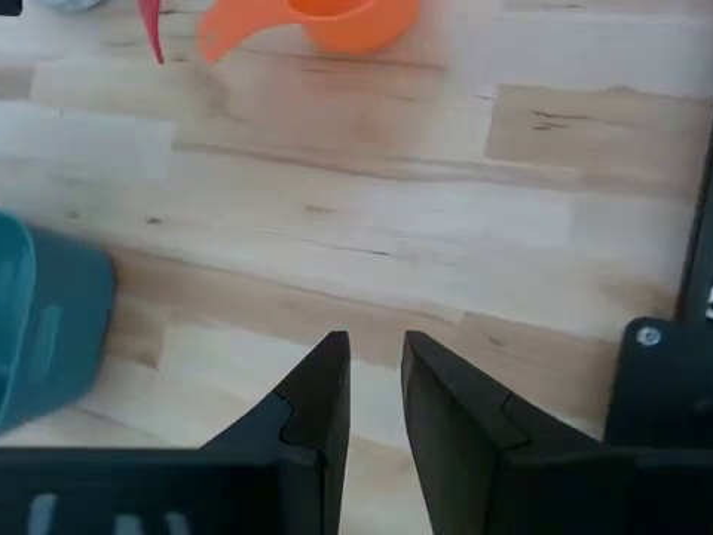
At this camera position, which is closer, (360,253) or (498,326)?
(498,326)

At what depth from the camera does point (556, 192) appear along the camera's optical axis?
27.8 centimetres

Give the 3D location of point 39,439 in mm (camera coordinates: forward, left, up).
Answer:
(359, 248, -134)

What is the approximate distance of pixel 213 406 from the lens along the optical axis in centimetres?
32.3

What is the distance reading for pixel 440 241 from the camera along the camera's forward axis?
0.960ft

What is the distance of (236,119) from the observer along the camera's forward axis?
1.094ft

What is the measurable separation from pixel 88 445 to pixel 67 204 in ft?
0.611

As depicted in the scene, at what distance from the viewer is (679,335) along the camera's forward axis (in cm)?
23.2

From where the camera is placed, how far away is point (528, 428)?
65 mm

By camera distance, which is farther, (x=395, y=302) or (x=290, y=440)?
(x=395, y=302)

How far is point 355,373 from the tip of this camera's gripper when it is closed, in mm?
196

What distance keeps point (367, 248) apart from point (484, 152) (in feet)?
0.296

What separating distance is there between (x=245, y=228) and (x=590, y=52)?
0.233m

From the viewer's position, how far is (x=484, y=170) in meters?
0.289

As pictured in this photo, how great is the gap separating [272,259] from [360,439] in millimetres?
128

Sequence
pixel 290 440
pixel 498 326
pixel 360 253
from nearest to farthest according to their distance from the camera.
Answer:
pixel 290 440 < pixel 498 326 < pixel 360 253

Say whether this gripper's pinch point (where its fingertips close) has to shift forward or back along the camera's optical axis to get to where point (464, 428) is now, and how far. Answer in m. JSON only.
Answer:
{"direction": "back", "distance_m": 0.041}

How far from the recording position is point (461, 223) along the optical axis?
0.290 m

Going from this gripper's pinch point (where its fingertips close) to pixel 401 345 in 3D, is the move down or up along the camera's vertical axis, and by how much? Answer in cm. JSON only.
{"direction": "down", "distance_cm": 2.8}

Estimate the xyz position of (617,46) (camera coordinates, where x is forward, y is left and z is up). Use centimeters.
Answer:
(27.5, -14.5, 12.3)

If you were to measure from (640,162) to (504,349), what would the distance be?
0.412ft

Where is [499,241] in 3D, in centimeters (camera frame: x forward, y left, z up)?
(28.4, -8.3, 1.5)

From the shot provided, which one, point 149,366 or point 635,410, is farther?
point 149,366

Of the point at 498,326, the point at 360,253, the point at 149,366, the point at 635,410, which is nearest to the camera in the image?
the point at 635,410

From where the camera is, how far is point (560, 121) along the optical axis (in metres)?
0.280

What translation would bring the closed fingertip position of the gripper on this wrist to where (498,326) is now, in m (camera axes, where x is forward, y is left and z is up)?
(0.172, -0.076, -0.014)
